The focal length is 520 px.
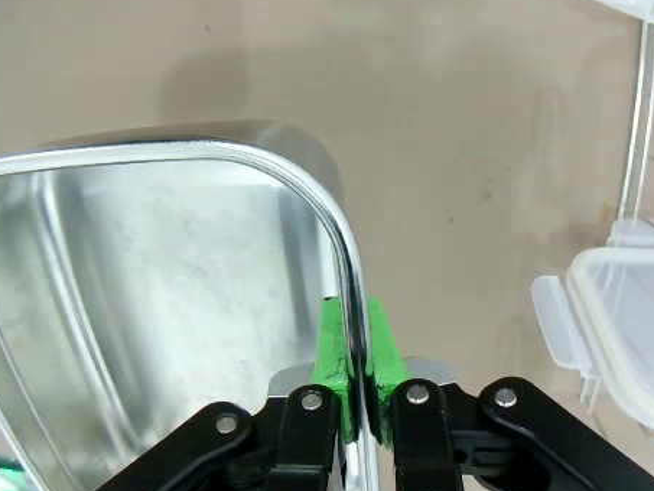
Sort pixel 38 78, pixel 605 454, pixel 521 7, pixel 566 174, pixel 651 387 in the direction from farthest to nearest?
pixel 38 78 > pixel 566 174 > pixel 521 7 > pixel 651 387 > pixel 605 454

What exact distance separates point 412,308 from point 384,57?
6.32 inches

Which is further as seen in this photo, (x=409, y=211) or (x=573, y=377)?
(x=573, y=377)

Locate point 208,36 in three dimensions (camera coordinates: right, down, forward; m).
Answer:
(-0.073, -0.124, 0.293)

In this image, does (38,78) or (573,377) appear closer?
(38,78)

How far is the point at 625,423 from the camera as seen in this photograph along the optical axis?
0.35 metres

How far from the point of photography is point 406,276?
332 mm

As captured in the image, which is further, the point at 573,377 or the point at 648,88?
the point at 573,377

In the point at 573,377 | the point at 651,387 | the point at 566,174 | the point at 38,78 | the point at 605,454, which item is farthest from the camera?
the point at 573,377

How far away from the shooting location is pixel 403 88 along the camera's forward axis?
29.1 cm

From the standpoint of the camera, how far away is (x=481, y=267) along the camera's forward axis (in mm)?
324

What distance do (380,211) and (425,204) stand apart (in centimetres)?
2.8

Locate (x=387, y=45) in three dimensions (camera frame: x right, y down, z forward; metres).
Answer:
(0.033, -0.114, 0.283)

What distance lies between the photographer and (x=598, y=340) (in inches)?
8.98

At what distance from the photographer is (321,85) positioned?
0.30 m

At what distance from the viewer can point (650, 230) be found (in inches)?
11.72

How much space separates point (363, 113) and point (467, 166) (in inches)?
2.74

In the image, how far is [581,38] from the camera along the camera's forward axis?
0.867 ft

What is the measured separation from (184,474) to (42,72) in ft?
1.06

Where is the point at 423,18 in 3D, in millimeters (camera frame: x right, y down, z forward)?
(53, -129, 274)

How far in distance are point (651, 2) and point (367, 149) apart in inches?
7.79

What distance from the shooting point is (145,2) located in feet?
0.95

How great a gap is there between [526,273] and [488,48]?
144mm
